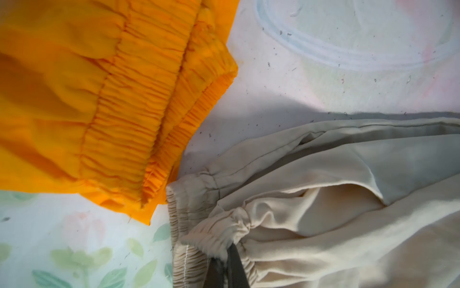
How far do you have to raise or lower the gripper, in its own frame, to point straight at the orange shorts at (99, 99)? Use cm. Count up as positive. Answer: 7.1
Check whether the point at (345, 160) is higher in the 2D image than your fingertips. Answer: yes
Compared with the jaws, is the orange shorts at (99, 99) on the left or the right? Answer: left
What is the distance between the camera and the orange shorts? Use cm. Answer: 10.1
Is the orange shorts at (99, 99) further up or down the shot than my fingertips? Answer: up
